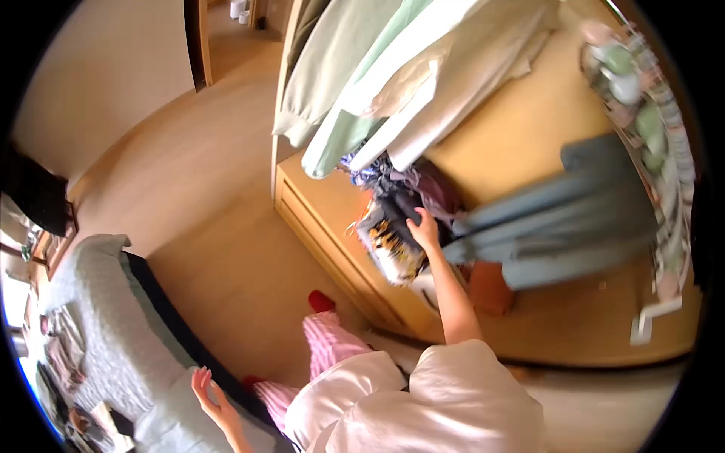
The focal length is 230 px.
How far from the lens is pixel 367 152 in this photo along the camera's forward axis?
574mm

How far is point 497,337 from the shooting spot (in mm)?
524

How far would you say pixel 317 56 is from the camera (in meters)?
0.340

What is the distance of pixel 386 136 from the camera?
0.485m

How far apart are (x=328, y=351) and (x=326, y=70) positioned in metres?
0.677

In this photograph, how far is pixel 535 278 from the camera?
1.144ft

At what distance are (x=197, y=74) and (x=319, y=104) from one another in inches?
61.20

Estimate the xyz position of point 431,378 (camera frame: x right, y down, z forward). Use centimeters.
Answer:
(10.2, 19.1, 25.0)

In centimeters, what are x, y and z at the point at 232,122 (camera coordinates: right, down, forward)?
(-78.5, -72.0, 125.5)

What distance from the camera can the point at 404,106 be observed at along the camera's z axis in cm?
38.5

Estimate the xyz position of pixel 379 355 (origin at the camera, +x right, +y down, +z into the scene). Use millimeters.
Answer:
(63, 297, 509)

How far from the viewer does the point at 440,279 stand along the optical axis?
0.464 meters

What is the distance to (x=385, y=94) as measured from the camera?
12.43 inches

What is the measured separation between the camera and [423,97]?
0.333 meters

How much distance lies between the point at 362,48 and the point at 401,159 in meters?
0.420

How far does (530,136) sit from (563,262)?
385 millimetres
